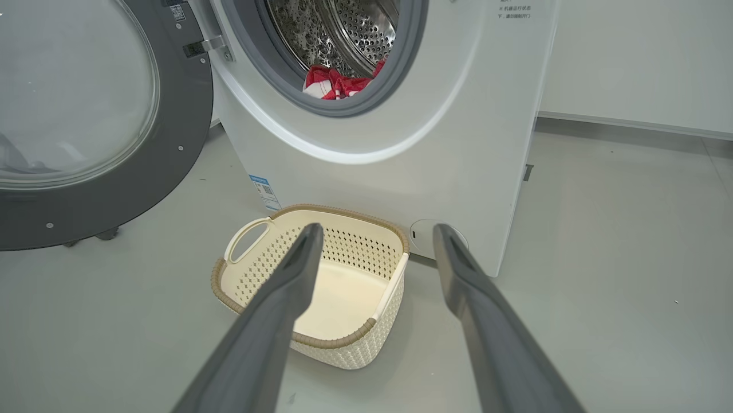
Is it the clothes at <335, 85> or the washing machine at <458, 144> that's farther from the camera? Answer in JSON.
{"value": "clothes"}

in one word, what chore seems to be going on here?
laundry

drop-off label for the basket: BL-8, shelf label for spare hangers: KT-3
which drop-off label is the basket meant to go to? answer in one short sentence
the basket should go to BL-8.

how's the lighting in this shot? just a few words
bright and fairly even

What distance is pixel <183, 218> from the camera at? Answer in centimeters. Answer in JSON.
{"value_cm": 82.6}

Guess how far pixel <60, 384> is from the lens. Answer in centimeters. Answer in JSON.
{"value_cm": 47.5}

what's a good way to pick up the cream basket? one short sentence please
grip it by the rim or a handle and lift it gently, keeping it level.

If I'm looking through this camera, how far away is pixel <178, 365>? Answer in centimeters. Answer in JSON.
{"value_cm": 48.1}

